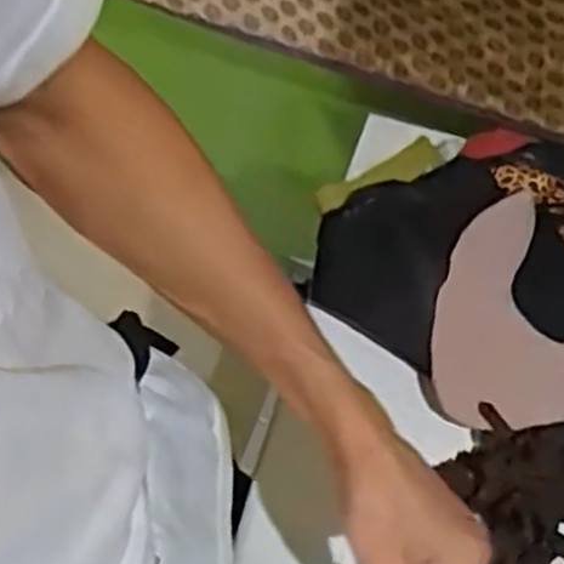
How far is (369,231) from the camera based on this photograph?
702 millimetres

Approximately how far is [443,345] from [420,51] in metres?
0.309

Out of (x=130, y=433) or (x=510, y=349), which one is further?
(x=510, y=349)

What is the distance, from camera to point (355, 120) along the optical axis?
1.028 m

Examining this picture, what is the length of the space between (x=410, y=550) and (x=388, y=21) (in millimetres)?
518

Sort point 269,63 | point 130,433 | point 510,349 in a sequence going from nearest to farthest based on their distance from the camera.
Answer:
1. point 130,433
2. point 510,349
3. point 269,63

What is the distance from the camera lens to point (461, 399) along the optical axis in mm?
668

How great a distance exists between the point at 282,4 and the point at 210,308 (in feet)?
1.579

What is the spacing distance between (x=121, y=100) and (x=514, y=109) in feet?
1.658

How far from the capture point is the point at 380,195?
708 mm

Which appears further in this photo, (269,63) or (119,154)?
(269,63)

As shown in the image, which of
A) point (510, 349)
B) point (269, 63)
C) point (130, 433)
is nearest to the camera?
point (130, 433)

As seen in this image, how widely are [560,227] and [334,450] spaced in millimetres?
316

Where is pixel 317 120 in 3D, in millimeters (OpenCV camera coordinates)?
(42, -176, 1053)

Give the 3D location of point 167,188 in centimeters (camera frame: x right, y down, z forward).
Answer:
(-5.2, -4.3, 45.7)

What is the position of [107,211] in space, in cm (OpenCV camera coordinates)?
(-8.2, -3.3, 46.9)

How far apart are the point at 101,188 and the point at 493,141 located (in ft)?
1.311

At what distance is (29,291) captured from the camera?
0.396 metres

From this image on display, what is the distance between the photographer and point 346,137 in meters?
1.047

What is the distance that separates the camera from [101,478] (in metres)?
0.409

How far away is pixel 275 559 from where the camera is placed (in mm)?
653

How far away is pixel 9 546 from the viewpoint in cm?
34.2
